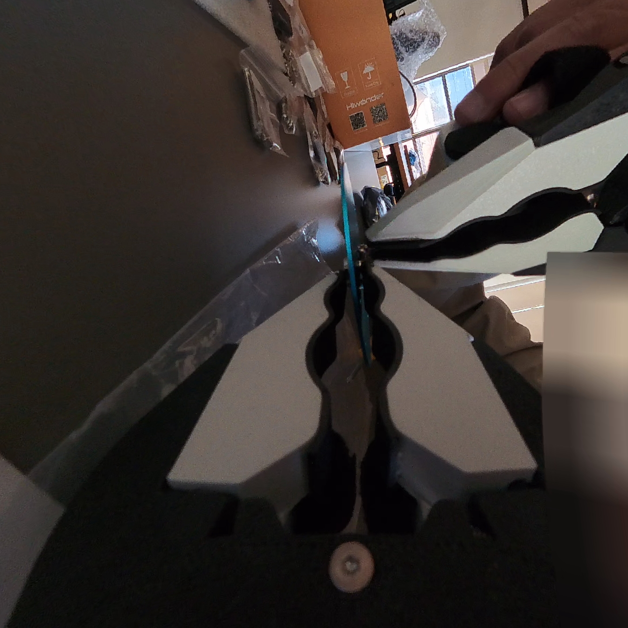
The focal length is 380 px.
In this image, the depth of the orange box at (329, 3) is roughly 14.4 inches.
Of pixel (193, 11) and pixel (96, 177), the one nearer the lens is pixel (96, 177).
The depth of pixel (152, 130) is 5.5 inches.
